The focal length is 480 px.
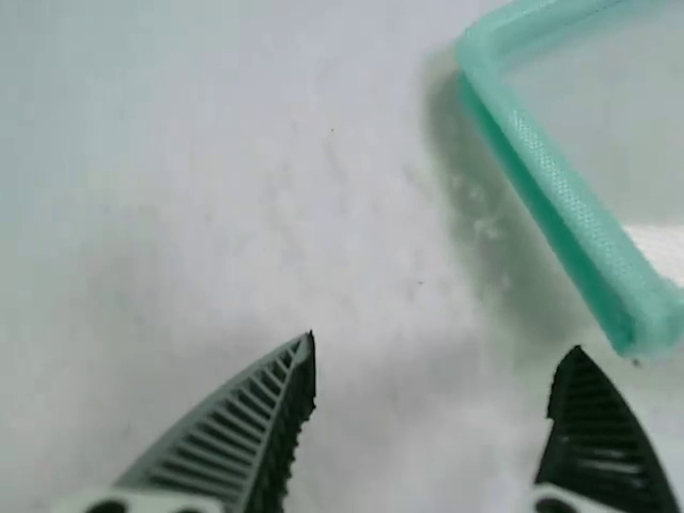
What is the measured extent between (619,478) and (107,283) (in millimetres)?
176

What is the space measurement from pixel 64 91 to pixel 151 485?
22.2 centimetres

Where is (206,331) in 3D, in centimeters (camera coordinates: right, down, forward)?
(-4.8, 2.6, 17.2)

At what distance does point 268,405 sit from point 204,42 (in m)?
0.186

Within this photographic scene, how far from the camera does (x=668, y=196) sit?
15.4 cm

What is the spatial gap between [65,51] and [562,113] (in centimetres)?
23.8

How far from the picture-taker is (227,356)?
0.167 metres

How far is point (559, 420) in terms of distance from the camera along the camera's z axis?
0.311 ft

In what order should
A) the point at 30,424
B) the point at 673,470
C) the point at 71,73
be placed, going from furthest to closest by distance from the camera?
the point at 71,73 > the point at 30,424 > the point at 673,470

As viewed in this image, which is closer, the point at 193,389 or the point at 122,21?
the point at 193,389

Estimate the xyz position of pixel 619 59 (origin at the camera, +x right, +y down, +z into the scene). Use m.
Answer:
(0.099, -0.071, 0.173)

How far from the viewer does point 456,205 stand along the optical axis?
0.552 ft

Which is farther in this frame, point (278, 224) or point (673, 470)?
point (278, 224)

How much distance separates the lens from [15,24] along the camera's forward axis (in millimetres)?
262

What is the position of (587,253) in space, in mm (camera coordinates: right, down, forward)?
(61, -1, 122)

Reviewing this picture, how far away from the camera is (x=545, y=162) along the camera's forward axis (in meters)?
0.136

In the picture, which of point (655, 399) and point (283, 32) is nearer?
point (655, 399)

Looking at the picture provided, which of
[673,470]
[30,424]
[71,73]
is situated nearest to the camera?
[673,470]

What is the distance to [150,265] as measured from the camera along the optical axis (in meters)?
0.186

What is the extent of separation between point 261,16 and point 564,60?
0.436ft

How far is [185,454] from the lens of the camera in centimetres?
8.6

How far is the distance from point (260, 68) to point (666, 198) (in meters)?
0.162

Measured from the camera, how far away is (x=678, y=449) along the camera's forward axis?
132 mm
